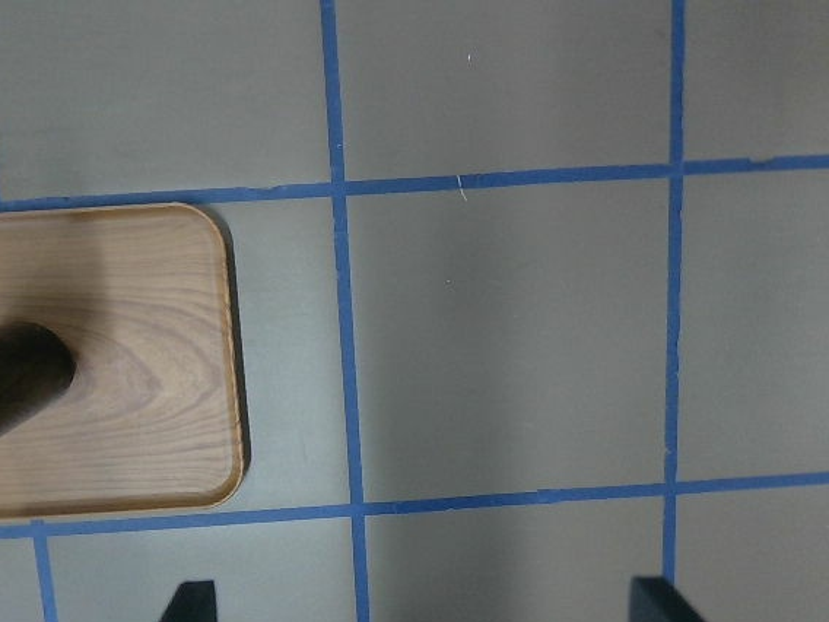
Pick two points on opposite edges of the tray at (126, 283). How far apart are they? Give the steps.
Physical span ≈ 22.4 cm
Edge pixels: (54, 212), (71, 513)
Span in pixels = √((71 - 54)² + (513 - 212)²) = 301 px
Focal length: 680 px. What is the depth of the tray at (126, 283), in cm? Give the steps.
Distance = focal length × physical span / span in pixels = 680 × 22.4 / 301 = 50.6 cm
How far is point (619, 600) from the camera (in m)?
0.54
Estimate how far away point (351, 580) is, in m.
0.53
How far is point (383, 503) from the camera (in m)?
0.52
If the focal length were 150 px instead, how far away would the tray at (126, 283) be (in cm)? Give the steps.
Distance = focal length × physical span / span in pixels = 150 × 22.4 / 301 = 11.2 cm
